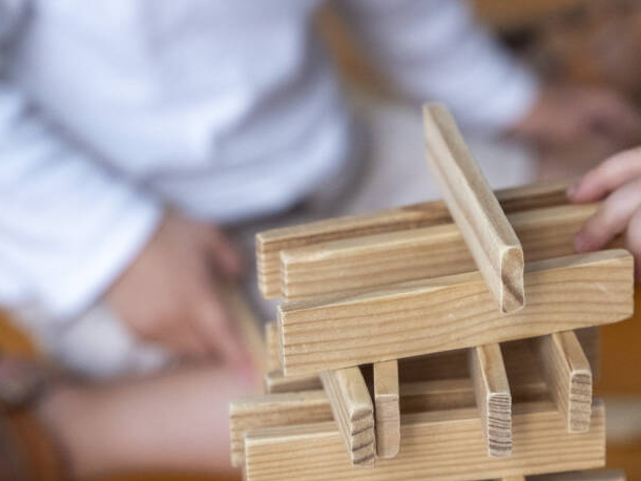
the angled wooden plank on top @ x=452, y=313 real width - 2.2 centimeters
the angled wooden plank on top @ x=452, y=313 longest dimension - 10.7 centimeters
the wooden plank @ x=418, y=454 distance from viewpoint - 55.9 centimeters
